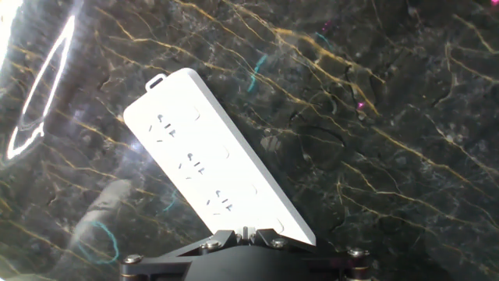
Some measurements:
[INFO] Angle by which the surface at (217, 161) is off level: 3°
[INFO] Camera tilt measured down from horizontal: 71°
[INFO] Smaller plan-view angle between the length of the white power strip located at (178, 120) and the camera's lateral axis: 55°
